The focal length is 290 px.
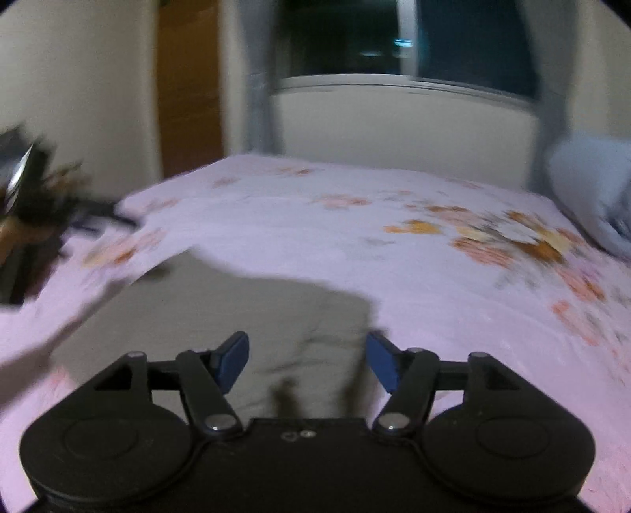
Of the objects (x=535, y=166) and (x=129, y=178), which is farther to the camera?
(x=129, y=178)

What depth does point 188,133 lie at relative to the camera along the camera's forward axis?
197.4cm

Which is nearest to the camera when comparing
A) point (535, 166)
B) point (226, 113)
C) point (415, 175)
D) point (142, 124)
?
point (415, 175)

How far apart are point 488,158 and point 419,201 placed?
3.289 feet

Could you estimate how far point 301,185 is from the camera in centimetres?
82.3

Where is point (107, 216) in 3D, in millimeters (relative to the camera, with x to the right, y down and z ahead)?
(-231, -61, 272)

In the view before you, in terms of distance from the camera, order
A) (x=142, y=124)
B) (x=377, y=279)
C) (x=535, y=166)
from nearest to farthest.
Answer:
(x=377, y=279), (x=535, y=166), (x=142, y=124)

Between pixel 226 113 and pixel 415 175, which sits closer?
pixel 415 175

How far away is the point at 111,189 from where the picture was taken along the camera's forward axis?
1.984 m

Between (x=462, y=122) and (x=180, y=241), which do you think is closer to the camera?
(x=180, y=241)

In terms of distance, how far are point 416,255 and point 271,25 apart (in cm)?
170.4

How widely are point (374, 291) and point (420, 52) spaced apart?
1.608 metres

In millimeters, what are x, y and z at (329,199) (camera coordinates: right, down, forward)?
(45, -169, 687)

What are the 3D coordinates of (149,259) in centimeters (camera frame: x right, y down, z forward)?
(-27.9, -1.8, 45.6)

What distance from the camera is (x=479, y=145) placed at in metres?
1.277

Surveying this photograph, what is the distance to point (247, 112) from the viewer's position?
1.573 m

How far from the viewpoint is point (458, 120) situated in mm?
1271

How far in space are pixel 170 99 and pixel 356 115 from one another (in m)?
1.541

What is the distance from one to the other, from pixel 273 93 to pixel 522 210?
152.3cm

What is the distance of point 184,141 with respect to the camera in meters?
2.028

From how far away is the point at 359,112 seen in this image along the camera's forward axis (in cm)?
147.4

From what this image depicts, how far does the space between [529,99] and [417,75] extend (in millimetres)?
661

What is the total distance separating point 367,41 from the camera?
4.268ft
